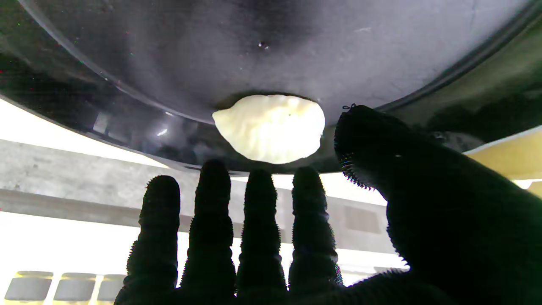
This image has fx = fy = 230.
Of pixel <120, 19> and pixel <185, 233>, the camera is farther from pixel <185, 233>.
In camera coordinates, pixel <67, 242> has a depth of 0.25m.
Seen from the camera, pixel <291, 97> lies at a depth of 0.13m.
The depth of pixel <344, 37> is 0.10m.
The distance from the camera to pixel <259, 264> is 0.11m.
